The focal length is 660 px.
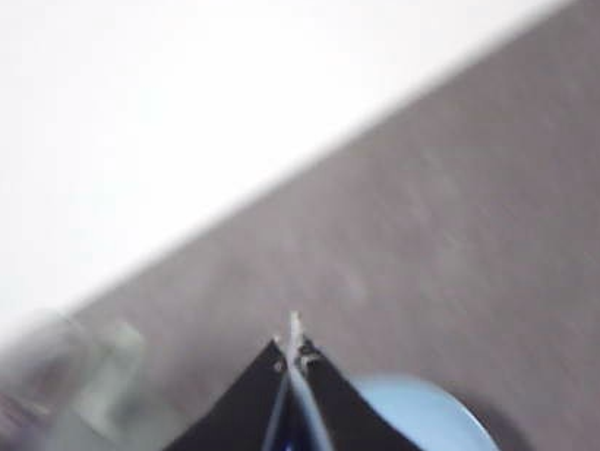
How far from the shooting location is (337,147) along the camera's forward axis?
0.819 m

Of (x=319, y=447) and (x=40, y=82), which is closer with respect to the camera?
(x=319, y=447)

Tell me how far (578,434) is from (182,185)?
2.195 ft

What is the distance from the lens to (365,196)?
0.656 metres

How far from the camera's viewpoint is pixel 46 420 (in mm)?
360

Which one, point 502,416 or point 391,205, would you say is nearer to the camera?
point 502,416

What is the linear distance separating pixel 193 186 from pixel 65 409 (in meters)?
0.545

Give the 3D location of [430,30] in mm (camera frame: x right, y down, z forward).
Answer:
(147, -220, 747)

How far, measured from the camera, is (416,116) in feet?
2.405

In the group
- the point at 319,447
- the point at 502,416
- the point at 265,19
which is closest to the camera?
the point at 319,447

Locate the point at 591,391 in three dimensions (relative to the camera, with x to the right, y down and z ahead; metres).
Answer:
(0.140, 0.080, 0.321)

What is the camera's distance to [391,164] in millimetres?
676

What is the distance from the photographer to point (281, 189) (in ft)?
2.717

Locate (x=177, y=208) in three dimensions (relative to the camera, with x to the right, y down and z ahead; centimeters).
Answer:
(-17.0, -2.3, 91.2)

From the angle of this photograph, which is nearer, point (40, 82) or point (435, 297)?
point (435, 297)

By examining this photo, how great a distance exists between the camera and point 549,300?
0.386m

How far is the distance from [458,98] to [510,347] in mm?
379

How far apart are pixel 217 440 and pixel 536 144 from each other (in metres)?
0.492

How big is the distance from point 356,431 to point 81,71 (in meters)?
0.811

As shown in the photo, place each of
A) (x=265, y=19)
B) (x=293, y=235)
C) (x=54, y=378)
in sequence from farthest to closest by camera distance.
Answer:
(x=265, y=19)
(x=293, y=235)
(x=54, y=378)

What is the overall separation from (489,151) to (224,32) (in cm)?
36.5

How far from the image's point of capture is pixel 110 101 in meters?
0.839

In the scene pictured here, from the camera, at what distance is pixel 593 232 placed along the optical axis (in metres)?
0.407
